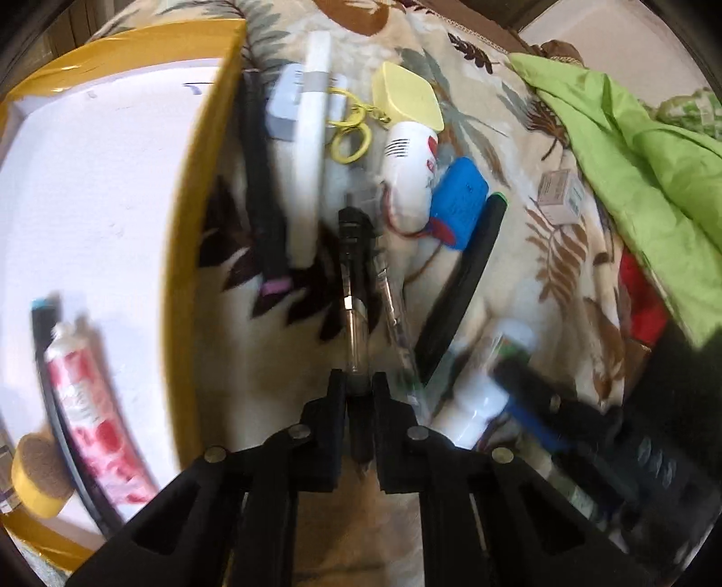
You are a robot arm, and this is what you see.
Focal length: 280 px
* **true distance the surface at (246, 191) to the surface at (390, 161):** 0.073 m
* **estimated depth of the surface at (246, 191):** 0.119 m
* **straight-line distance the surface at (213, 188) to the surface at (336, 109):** 0.076 m
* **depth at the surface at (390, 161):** 0.126 m
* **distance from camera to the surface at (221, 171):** 0.119 m
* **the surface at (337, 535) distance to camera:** 0.115 m
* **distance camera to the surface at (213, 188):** 0.117 m
